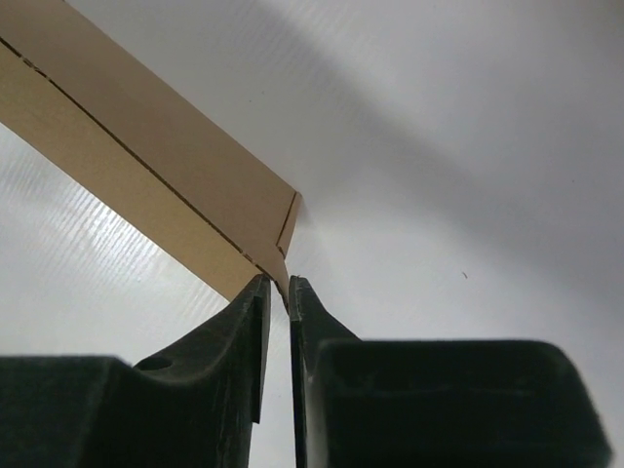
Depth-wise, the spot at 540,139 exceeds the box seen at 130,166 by 13.6 cm.
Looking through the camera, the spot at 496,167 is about 29.2 cm away.
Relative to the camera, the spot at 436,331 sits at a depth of 31.9 cm.
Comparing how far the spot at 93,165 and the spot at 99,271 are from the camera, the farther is the spot at 99,271.
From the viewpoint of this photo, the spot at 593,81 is 28.1 cm away.
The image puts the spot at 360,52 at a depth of 27.3 cm.
